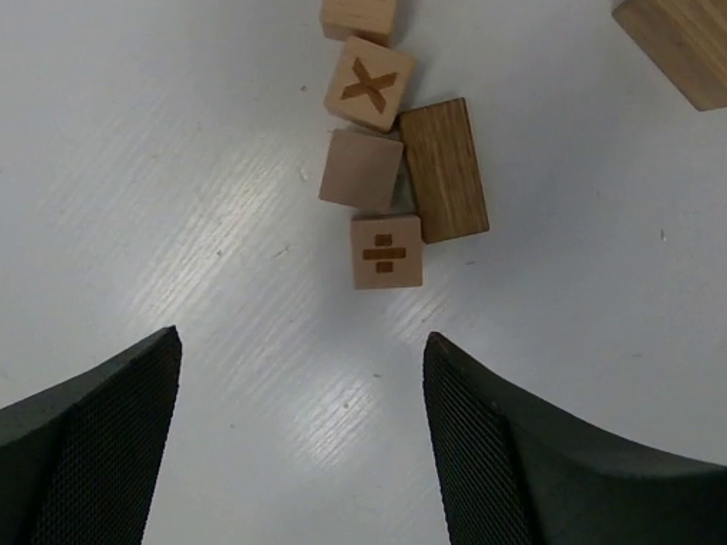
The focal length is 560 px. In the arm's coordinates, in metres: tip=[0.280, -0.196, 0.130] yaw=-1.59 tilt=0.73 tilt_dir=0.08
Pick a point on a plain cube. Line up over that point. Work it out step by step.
Plain cube: pixel (361, 169)
Going straight down, the gripper lands at: (332, 268)
Gap right in the picture ≈ 0.014 m
Gap up in the picture ≈ 0.047 m
Picture right, in the arm's axes = (cos(yaw), sin(yaw)) = (cos(-1.59), sin(-1.59)) = (-0.019, -1.000)
Picture up, in the arm's axes = (-sin(yaw), cos(yaw)) = (1.000, -0.019)
Move = gap right × picture right + gap up × picture up = 0.014 × (-0.019, -1.000) + 0.047 × (1.000, -0.019) = (0.047, -0.015) m
New position = tip + move = (0.280, -0.196) + (0.047, -0.015) = (0.327, -0.211) m
Distance to move = √(0.047² + (-0.015)²) = 0.049 m
Lined up to begin with (within 0.02 m)? 0.049 ≥ 0.02, so no
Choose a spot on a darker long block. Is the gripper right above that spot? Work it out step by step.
Darker long block: pixel (444, 169)
Going straight down, the gripper lands at: (332, 268)
Gap right in the picture ≈ 0.050 m
Gap up in the picture ≈ 0.048 m
Picture right, in the arm's axes = (cos(yaw), sin(yaw)) = (cos(-1.59), sin(-1.59)) = (-0.019, -1.000)
Picture up, in the arm's axes = (-sin(yaw), cos(yaw)) = (1.000, -0.019)
Move = gap right × picture right + gap up × picture up = 0.050 × (-0.019, -1.000) + 0.048 × (1.000, -0.019) = (0.047, -0.051) m
New position = tip + move = (0.280, -0.196) + (0.047, -0.051) = (0.327, -0.247) m
Distance to move = √(0.047² + (-0.051)²) = 0.069 m
Lined up (within 0.02 m)? 0.069 ≥ 0.02, so no
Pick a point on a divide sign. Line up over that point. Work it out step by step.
Divide sign: pixel (387, 249)
Going straight down, the gripper lands at: (332, 268)
Gap right in the picture ≈ 0.026 m
Gap up in the picture ≈ 0.013 m
Picture right, in the arm's axes = (cos(yaw), sin(yaw)) = (cos(-1.59), sin(-1.59)) = (-0.019, -1.000)
Picture up, in the arm's axes = (-sin(yaw), cos(yaw)) = (1.000, -0.019)
Move = gap right × picture right + gap up × picture up = 0.026 × (-0.019, -1.000) + 0.013 × (1.000, -0.019) = (0.013, -0.026) m
New position = tip + move = (0.280, -0.196) + (0.013, -0.026) = (0.293, -0.222) m
Distance to move = √(0.013² + (-0.026)²) = 0.029 m
Lined up to begin with (within 0.02 m)? 0.029 ≥ 0.02, so no
